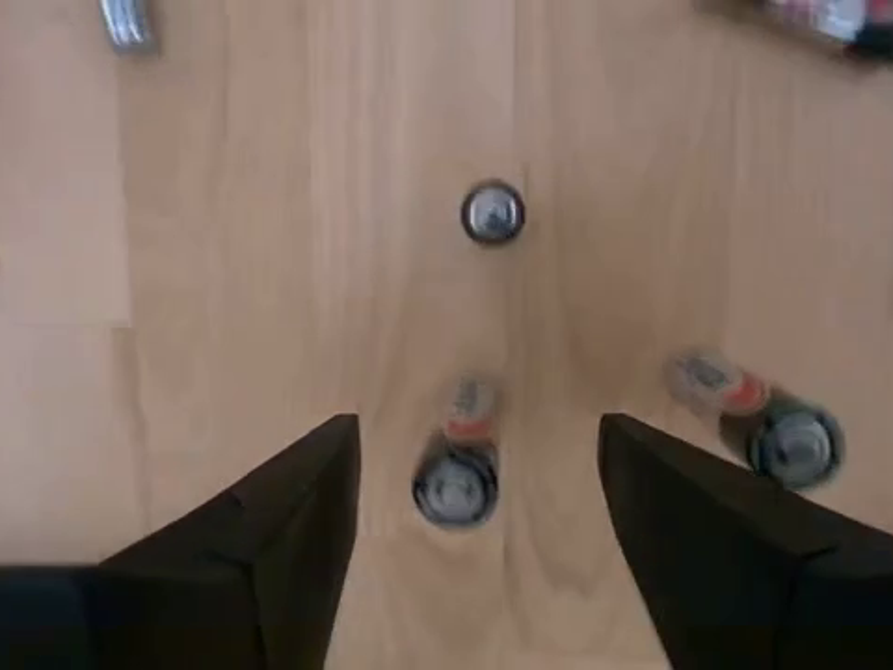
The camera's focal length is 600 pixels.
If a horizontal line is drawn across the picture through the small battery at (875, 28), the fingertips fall below it.
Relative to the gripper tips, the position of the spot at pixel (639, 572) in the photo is lower.
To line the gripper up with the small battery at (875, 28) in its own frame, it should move 75 mm to the right and 73 mm up.
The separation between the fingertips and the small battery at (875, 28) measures 110 mm.
